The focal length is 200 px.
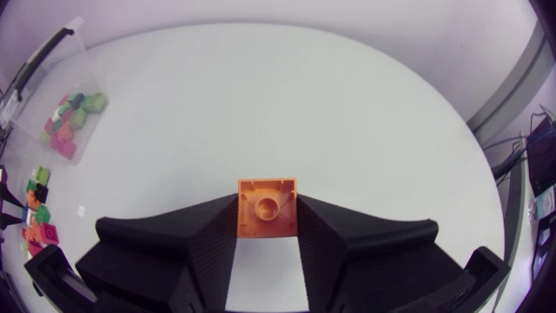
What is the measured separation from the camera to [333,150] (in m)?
0.226

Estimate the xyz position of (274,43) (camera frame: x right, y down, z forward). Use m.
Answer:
(0.009, -0.194, 0.338)

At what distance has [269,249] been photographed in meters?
0.172

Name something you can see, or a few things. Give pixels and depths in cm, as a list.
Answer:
- orange brick (267, 214): 10.1 cm

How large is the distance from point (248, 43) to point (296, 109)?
0.610 feet

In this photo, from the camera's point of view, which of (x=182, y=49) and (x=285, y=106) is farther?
(x=182, y=49)

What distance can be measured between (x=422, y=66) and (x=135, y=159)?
2.198ft

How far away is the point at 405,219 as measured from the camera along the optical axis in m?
0.181

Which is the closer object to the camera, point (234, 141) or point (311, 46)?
point (234, 141)

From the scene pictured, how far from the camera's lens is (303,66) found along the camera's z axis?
30.3cm

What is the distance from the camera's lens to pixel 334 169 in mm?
215

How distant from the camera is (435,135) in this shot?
241mm

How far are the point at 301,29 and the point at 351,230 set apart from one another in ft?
1.407

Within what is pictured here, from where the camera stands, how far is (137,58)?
33.5cm

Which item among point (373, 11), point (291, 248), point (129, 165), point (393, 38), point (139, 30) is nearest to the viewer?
point (291, 248)

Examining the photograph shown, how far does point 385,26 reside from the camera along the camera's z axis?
33.9 centimetres

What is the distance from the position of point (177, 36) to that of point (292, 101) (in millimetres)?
325

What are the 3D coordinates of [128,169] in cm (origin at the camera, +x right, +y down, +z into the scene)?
(-18.5, 3.1, 20.9)
